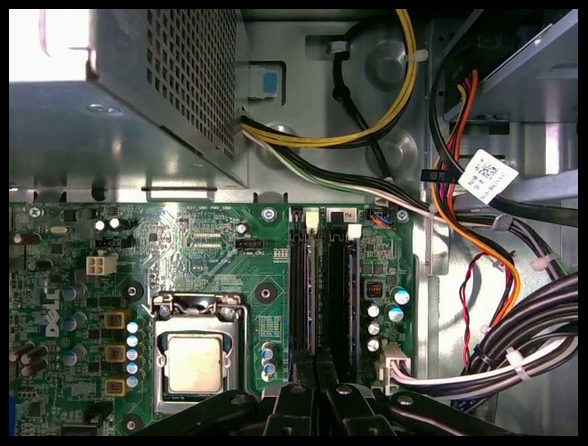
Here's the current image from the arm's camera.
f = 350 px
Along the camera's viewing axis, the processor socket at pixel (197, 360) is 7.4 inches out.
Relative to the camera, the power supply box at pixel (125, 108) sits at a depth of 2.6 inches.
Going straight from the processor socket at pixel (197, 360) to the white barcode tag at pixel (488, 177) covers 6.4 inches.
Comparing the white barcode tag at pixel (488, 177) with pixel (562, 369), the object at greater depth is pixel (562, 369).
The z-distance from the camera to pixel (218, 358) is 7.4 inches.
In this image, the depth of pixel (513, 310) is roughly 5.4 inches.
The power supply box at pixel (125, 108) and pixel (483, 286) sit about 8.1 inches from each other.
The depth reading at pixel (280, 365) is 7.6 inches.
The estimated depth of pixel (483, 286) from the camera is 8.0 inches.
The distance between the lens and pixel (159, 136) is 3.5 inches.
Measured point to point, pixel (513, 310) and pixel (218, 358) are 5.6 inches apart.
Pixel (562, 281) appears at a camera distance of 5.1 inches.
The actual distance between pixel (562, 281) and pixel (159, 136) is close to 5.7 inches.
